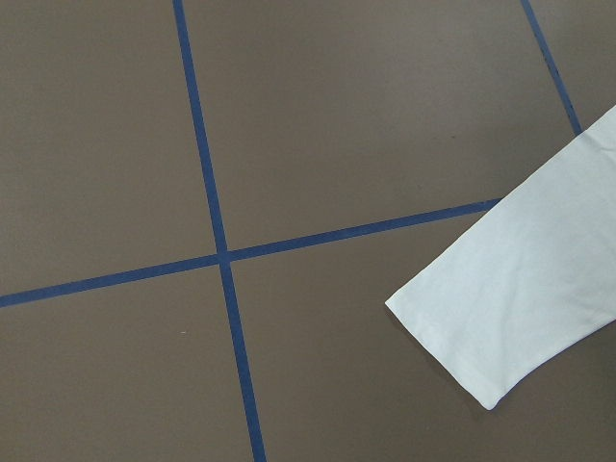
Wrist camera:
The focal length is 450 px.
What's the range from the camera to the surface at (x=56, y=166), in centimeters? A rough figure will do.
42cm
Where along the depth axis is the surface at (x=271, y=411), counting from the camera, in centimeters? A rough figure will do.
39cm
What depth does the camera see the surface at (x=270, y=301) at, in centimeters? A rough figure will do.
41cm
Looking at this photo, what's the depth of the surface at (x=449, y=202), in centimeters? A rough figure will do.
45cm
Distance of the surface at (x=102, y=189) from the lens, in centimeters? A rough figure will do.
42cm
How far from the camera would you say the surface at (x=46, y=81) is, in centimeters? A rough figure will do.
45cm
